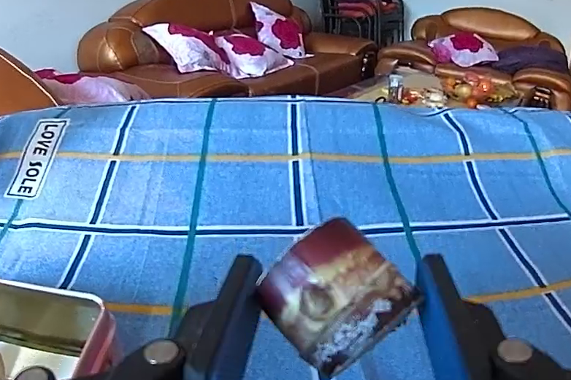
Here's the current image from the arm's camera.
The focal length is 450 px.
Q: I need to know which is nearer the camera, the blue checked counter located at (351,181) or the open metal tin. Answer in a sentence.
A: From the camera's viewpoint, the closer of the blue checked counter and the open metal tin is the open metal tin.
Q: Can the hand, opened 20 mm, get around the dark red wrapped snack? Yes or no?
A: No.
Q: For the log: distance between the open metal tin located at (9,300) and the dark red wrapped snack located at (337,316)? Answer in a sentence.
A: The estimated distance from the dark red wrapped snack to the open metal tin is 187 mm.
